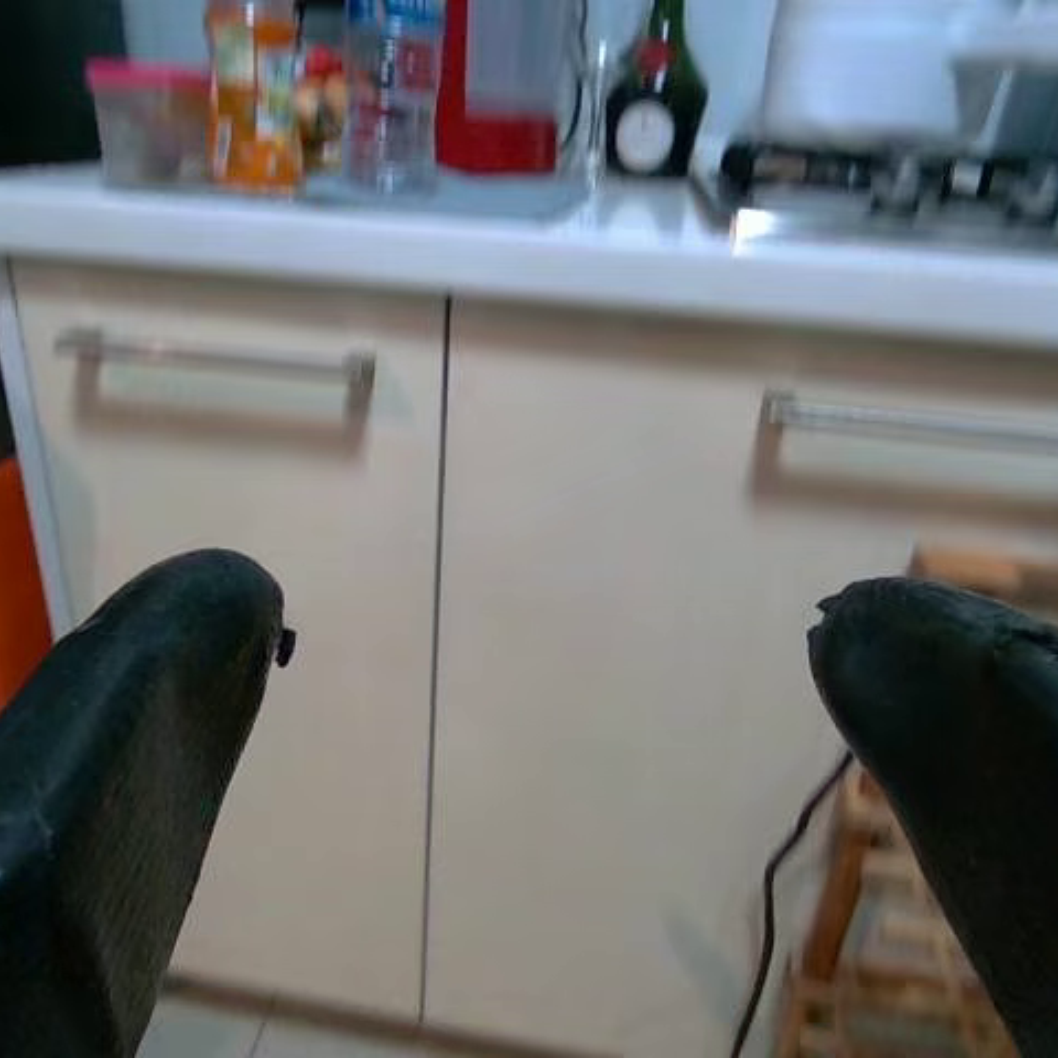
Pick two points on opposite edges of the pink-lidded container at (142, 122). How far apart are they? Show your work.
Actual size ≈ 6.4 cm
Edges: (98, 122), (206, 122)
Apparent size = 206 - 98 = 108 px
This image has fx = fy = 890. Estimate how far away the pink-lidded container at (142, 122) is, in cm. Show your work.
Distance = focal length * actual size / apparent size = 890 * 6.4 / 108 = 52.7 cm
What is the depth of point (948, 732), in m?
0.081
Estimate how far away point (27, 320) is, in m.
0.570
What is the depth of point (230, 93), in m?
0.518
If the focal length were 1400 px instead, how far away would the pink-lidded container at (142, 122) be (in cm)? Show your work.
Distance = focal length * actual size / apparent size = 1400 * 6.4 / 108 = 83.0 cm
